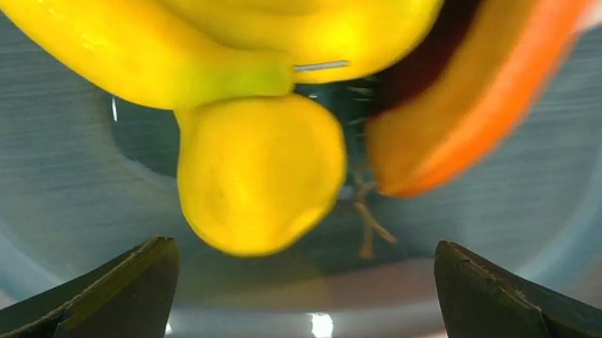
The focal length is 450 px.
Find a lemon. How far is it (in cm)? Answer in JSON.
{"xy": [259, 171], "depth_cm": 16.3}
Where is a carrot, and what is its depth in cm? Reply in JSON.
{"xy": [498, 68], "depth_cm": 15.2}
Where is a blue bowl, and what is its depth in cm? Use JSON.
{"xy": [86, 250], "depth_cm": 23.5}
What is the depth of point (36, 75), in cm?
20.6
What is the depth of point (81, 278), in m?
0.105
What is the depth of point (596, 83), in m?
0.238
